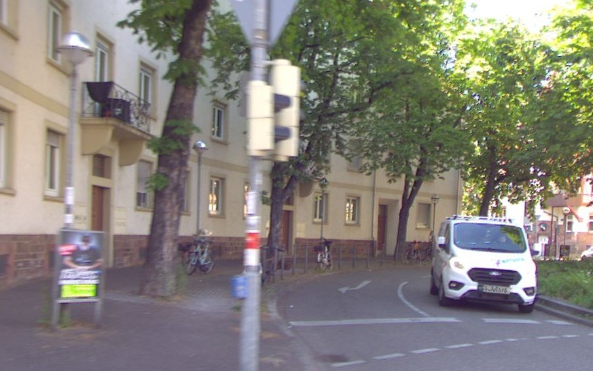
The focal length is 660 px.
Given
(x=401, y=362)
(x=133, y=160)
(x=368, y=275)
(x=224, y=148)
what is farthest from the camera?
(x=224, y=148)

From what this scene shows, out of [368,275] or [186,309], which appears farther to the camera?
[368,275]

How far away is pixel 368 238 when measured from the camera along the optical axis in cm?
3861

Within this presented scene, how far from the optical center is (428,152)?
3574cm

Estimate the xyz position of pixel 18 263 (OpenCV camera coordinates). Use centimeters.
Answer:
(-581, 156, 1331)

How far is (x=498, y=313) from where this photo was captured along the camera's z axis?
43.9 feet

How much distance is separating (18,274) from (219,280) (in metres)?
5.72

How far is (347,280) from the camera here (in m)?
21.5

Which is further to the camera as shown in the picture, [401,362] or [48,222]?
[48,222]

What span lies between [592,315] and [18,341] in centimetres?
1074

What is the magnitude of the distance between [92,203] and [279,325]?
10.4m

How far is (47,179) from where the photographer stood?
51.3 feet

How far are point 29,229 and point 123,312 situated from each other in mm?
5355

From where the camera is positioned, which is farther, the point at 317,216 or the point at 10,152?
the point at 317,216

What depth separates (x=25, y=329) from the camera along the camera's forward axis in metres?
8.07

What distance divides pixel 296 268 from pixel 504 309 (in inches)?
453

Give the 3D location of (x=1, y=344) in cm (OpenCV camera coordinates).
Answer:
(-328, 169, 700)

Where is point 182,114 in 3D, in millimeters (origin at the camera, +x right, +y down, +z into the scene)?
(-2127, -1258, 12291)

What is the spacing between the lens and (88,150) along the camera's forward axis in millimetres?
17201

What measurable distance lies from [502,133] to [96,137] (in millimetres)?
23259

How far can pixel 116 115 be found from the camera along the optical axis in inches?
700

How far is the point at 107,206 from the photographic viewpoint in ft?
63.1

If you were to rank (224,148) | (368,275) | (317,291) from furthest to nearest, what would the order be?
(224,148), (368,275), (317,291)
